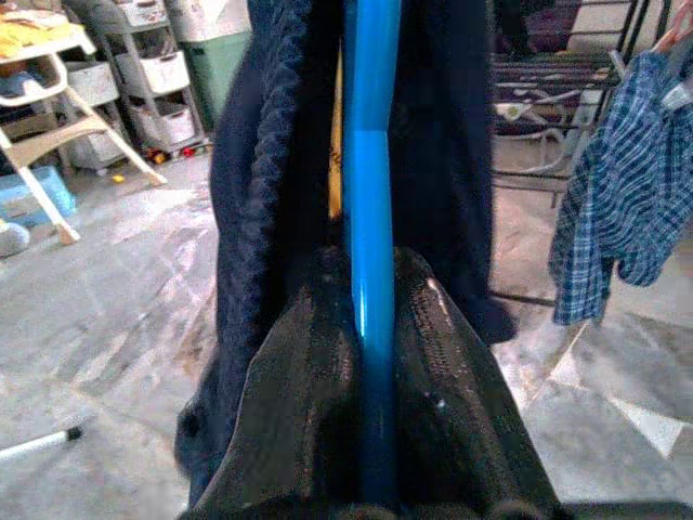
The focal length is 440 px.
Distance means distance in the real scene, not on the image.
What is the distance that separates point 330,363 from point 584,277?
725 mm

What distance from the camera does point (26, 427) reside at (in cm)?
101.8

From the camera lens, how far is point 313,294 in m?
0.073

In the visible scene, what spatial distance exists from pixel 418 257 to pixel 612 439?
1.010m

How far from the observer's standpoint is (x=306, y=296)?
73mm

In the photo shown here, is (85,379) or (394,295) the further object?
(85,379)

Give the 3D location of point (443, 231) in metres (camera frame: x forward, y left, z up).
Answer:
(0.119, -0.026, 0.007)

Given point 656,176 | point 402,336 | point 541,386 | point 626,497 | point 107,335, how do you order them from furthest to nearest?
point 107,335 > point 541,386 > point 626,497 > point 656,176 > point 402,336

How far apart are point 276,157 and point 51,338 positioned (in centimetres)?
146.3

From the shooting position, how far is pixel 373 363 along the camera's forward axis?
6.6 cm

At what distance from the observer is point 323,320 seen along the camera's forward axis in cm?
6.7

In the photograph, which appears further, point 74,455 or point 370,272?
point 74,455

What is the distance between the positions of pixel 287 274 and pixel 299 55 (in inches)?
1.81

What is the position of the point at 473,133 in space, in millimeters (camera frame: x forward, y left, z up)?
(108, -31, 30)

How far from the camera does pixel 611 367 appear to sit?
1004 mm

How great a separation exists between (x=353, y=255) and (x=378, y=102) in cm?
2.9

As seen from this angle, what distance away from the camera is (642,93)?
0.570 meters

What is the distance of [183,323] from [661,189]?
1157mm

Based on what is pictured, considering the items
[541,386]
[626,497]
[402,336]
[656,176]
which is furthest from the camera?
[541,386]

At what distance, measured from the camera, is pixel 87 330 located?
126.9 centimetres

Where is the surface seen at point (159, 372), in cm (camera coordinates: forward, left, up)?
(111.6, 48.2, -29.8)

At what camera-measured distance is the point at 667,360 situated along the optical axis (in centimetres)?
100.9

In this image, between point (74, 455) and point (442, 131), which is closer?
point (442, 131)
